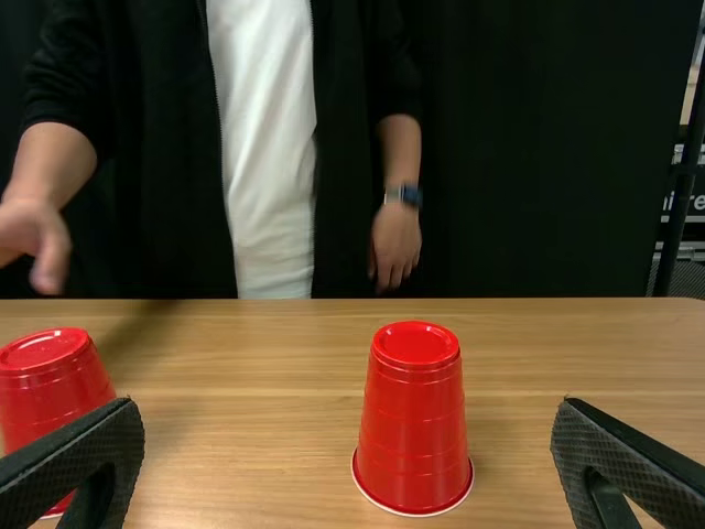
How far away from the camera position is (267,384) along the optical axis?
453 mm

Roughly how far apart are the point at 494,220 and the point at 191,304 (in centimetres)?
60.7

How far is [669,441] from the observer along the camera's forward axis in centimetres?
35.6

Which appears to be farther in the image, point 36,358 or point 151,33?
point 151,33

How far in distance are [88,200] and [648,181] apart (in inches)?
42.46

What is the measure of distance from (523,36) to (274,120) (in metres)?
0.505

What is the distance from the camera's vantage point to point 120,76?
0.597 meters

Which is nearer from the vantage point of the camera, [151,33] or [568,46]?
[151,33]

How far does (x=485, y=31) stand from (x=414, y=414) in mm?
743

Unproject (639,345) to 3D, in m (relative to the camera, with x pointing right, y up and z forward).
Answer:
(0.346, -0.093, 0.498)

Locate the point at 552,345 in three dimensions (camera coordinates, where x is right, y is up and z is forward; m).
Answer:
(0.246, -0.094, 0.505)

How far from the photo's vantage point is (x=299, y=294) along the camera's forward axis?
70.3 centimetres

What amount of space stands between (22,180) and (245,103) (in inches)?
11.28

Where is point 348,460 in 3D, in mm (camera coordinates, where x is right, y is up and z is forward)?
(3, -159, 349)

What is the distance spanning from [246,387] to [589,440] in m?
0.408

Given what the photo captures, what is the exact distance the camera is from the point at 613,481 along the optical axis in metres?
0.074

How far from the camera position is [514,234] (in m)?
0.894

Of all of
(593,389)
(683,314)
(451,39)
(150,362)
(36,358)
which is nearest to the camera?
(36,358)

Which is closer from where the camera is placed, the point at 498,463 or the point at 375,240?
the point at 498,463

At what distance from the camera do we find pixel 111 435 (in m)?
0.084

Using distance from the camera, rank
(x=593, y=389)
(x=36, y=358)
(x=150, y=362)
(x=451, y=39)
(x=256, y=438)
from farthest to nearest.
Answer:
1. (x=451, y=39)
2. (x=150, y=362)
3. (x=593, y=389)
4. (x=256, y=438)
5. (x=36, y=358)

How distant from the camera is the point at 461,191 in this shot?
85.7 centimetres

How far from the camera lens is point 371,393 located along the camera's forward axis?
0.293 metres
